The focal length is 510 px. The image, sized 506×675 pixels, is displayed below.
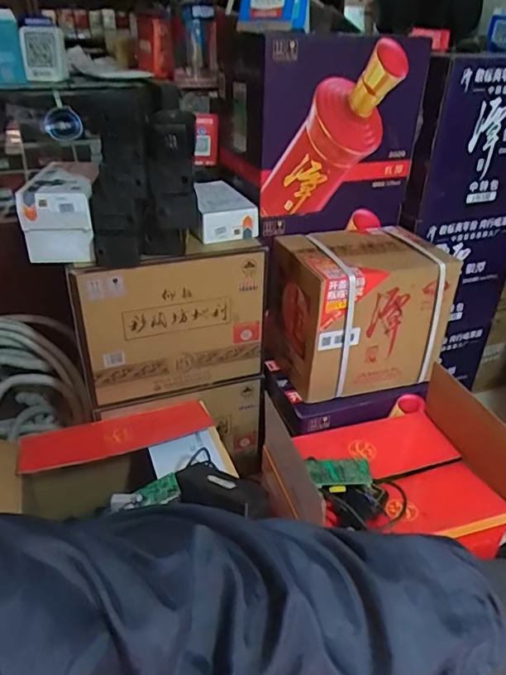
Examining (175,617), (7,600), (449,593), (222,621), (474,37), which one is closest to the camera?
(7,600)

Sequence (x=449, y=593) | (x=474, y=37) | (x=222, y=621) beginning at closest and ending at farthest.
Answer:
(x=222, y=621), (x=449, y=593), (x=474, y=37)

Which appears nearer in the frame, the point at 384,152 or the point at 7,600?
the point at 7,600

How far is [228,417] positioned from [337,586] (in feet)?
3.03

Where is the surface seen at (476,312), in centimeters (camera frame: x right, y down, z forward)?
(60.6, -6.8, 137.0)

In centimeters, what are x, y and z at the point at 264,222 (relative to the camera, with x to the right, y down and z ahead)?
(2.5, -24.2, 106.2)

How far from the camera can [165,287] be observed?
975mm

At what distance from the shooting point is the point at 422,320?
1.04 meters

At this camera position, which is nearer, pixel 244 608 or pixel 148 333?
pixel 244 608

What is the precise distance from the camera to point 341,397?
1085 millimetres

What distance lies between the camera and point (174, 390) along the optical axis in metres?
1.11

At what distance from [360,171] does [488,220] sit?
1.192 ft

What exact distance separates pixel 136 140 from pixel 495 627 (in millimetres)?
780

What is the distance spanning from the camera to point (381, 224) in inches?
47.20

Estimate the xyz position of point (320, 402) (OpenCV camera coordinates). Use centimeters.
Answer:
(14.3, 13.8, 107.5)

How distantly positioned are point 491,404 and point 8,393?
1470mm

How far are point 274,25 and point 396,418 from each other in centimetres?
84.7

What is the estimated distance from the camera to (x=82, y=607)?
0.692 ft

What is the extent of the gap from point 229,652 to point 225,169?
1.05 meters

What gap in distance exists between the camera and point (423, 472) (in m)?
0.99

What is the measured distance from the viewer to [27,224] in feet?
2.83

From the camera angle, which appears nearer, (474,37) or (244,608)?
(244,608)

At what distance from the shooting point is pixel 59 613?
20.2cm
